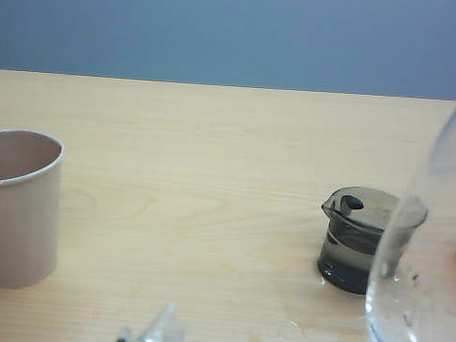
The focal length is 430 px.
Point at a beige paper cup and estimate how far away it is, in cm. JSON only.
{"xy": [13, 221], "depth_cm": 27.0}
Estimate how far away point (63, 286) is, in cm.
31.0
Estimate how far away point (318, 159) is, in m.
0.510
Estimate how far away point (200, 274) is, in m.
0.329
